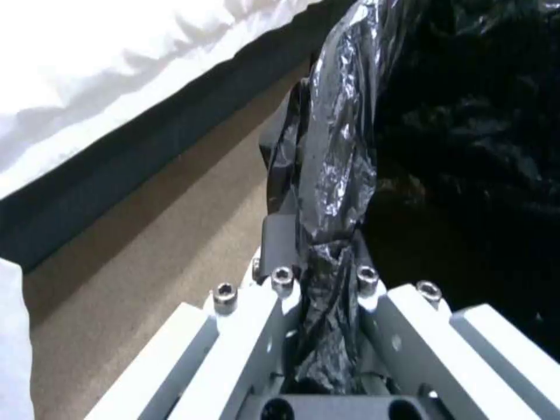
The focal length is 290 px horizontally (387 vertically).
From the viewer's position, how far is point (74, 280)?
22.12 inches

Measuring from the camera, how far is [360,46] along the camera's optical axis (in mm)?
124

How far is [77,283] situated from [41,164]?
0.325 meters

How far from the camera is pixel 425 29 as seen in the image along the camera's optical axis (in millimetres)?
163

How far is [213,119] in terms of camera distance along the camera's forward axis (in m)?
0.571

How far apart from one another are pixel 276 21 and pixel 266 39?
3.7 centimetres

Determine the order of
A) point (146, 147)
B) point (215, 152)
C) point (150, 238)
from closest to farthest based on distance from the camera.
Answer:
point (146, 147) < point (150, 238) < point (215, 152)

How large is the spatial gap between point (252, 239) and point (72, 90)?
422 millimetres

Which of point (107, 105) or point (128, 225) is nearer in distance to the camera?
point (107, 105)

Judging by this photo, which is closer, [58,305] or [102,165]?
[102,165]

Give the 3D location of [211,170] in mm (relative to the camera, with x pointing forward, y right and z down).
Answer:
(790, -187, -81)

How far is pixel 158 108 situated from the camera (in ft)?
1.454

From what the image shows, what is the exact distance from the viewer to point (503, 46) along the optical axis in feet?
0.530

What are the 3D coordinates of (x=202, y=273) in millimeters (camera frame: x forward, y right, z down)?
(598, -162, 103)

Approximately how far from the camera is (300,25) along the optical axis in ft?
2.372

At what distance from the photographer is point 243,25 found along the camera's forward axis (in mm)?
515

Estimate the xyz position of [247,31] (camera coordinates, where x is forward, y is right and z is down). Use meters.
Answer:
(0.532, -0.059, -0.250)

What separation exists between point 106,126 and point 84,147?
1.24 inches

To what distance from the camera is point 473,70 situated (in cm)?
17.2

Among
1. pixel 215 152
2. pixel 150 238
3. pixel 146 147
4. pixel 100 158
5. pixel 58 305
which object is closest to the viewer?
pixel 100 158

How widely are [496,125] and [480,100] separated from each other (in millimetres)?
16

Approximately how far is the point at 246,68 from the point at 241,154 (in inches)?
10.71
